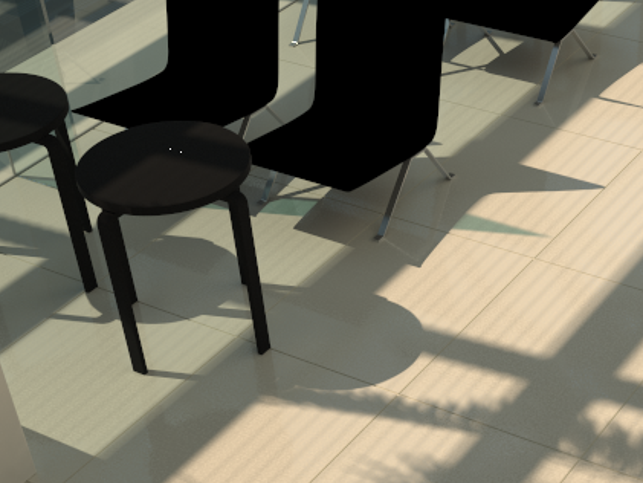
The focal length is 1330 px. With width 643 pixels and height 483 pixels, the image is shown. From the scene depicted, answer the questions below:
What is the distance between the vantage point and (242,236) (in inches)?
212

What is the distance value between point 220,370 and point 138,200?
2.61ft

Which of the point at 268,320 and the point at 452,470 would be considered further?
the point at 268,320

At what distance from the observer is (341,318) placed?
5853mm

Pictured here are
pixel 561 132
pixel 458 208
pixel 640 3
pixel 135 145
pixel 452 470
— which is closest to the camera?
pixel 452 470

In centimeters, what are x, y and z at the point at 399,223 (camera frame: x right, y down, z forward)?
(37, -8, 648)

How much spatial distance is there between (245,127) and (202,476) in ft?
7.67

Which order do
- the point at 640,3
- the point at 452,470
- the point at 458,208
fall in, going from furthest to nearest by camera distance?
the point at 640,3 → the point at 458,208 → the point at 452,470

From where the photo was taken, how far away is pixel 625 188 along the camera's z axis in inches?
259

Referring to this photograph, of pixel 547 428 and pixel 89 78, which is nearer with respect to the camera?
pixel 547 428

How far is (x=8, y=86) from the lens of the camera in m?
6.19

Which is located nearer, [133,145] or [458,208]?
[133,145]

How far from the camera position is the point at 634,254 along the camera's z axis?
6.08m

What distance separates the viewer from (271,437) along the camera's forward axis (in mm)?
5204

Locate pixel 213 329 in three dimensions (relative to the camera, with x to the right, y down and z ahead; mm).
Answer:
(-466, 378, 5871)

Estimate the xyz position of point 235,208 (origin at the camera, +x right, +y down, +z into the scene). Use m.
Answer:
(-0.32, -0.11, 5.33)

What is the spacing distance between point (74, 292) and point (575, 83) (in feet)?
9.96

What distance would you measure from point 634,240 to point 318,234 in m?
1.47

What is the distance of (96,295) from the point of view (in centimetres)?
617

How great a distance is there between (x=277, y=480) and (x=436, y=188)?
7.23ft

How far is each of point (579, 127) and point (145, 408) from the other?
2938 millimetres

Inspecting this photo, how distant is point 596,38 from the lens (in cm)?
802

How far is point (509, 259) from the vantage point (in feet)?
20.1
